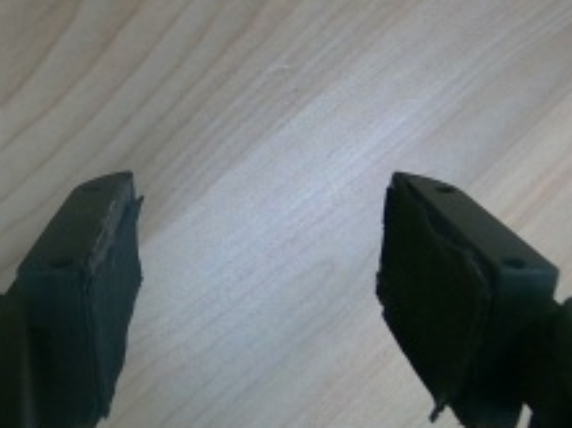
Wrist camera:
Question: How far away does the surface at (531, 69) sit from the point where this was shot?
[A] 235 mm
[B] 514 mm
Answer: [A]

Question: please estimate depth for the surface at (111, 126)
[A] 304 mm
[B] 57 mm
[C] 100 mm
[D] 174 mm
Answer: [D]

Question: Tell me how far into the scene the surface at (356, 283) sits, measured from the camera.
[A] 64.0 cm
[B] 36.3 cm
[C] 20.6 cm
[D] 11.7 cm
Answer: [C]

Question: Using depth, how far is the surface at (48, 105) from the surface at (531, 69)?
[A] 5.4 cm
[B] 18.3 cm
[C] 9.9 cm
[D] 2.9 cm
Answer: [B]

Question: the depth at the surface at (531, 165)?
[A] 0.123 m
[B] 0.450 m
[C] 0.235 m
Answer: [C]

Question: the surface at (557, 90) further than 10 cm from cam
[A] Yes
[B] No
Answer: [A]

